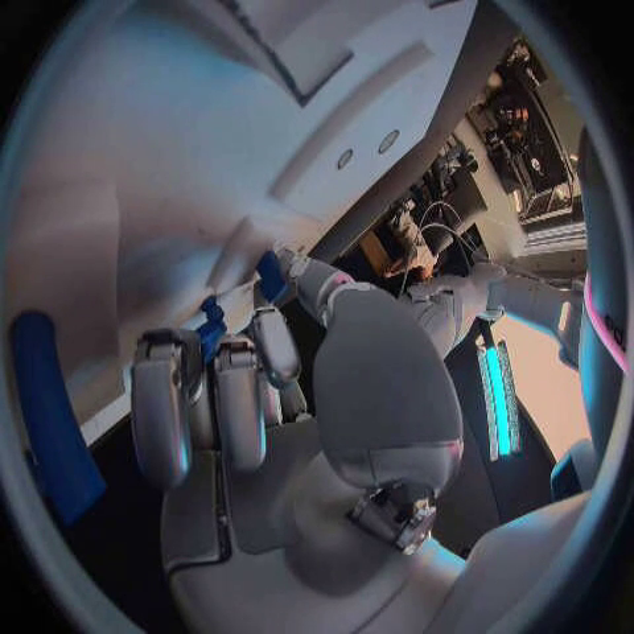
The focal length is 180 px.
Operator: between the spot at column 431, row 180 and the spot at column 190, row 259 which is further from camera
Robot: the spot at column 431, row 180
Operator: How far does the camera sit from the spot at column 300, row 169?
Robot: approx. 3.1 in
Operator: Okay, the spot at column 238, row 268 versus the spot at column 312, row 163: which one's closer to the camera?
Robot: the spot at column 312, row 163
